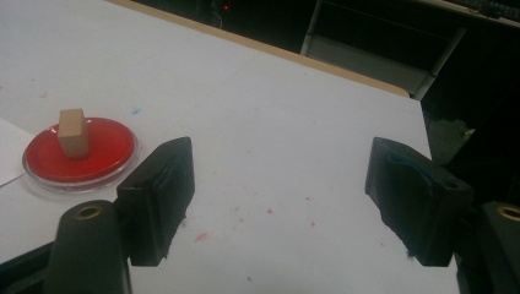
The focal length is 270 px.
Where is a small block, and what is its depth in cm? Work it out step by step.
Location: (72, 131)
Edges: (72, 109), (72, 157)
Size in the image = 157 - 109 = 48 px
True size: about 3.7 cm
Distance from the camera = focal length * true size / size in the image = 270 * 3.7 / 48 = 20.8 cm
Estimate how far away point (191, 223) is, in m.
0.198
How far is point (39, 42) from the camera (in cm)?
36.0
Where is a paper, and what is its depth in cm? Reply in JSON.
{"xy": [16, 137], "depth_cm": 22.8}
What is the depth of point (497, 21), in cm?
126.9
